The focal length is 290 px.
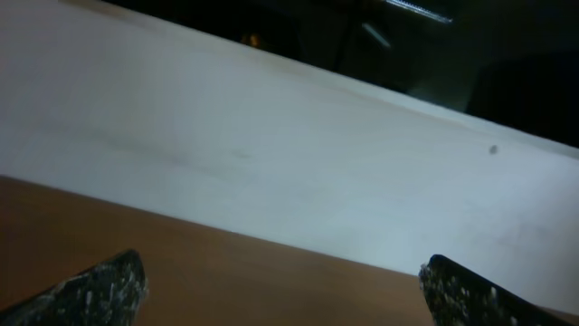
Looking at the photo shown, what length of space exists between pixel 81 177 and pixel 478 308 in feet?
2.337

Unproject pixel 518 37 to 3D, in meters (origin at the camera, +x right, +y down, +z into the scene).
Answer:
(0.506, -0.279, 0.644)

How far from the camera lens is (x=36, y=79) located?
1.816ft

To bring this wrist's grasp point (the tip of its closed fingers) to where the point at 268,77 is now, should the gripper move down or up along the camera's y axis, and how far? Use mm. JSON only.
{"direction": "up", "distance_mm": 203}

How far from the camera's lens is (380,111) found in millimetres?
606

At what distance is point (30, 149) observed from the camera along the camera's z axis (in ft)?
1.911

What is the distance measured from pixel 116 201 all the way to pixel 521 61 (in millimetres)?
943

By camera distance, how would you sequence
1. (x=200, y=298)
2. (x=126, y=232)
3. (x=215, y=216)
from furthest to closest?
(x=215, y=216) → (x=126, y=232) → (x=200, y=298)

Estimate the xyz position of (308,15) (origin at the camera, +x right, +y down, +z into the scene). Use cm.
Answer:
(3.9, -30.8, 61.1)

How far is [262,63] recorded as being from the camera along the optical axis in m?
0.573

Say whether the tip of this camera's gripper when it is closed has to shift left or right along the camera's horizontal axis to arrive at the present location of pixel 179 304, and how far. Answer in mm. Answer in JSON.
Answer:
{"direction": "left", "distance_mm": 150}

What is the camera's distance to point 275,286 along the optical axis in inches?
19.70

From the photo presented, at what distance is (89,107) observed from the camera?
0.571 m

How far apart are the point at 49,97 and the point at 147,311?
0.466m

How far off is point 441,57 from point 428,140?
0.191 meters

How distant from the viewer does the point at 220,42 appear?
560 millimetres

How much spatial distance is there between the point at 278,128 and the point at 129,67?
307mm

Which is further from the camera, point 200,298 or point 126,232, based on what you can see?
point 126,232

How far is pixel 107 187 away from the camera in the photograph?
0.609m

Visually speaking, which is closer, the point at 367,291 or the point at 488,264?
the point at 367,291

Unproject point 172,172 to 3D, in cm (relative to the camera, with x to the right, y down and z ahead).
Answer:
(-24.5, 1.9, 61.0)

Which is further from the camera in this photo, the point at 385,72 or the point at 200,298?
the point at 385,72

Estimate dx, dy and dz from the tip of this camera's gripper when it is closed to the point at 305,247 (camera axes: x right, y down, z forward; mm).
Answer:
(35, 156, 569)

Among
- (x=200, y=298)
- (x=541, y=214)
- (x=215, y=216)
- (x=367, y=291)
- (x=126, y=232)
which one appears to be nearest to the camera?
(x=200, y=298)

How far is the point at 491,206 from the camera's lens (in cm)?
66.9

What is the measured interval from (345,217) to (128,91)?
51.7 cm

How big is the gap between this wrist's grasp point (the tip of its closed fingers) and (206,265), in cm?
45.3
